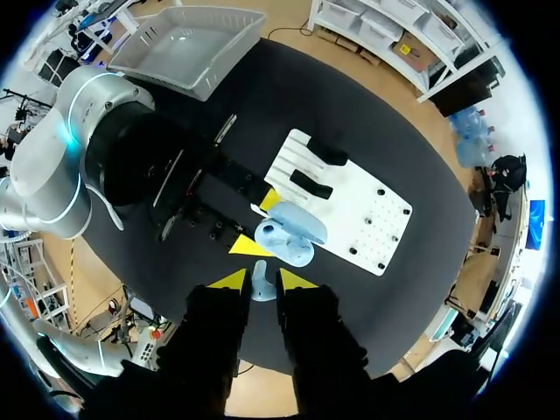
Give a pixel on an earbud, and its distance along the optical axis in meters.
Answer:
(262, 283), 0.097 meters

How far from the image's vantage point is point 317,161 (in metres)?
0.30

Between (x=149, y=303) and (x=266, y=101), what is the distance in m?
0.50

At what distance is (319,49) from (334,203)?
1454 mm

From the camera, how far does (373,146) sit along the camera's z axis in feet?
1.00

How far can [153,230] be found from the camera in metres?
0.31

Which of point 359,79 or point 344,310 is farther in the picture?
point 359,79

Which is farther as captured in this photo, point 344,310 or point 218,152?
point 344,310

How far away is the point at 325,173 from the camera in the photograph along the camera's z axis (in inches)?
11.87

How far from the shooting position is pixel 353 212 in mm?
304

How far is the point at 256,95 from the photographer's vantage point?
0.998ft

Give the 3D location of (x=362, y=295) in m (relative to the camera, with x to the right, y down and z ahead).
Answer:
(0.191, 0.187, 0.312)

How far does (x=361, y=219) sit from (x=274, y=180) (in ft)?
0.56

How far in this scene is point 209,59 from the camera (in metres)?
0.30

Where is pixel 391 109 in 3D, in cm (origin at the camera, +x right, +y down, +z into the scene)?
(27.0, -21.0, 30.4)

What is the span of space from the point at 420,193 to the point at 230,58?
1.568 feet

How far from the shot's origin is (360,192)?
11.93 inches

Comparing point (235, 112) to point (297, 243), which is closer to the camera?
point (297, 243)
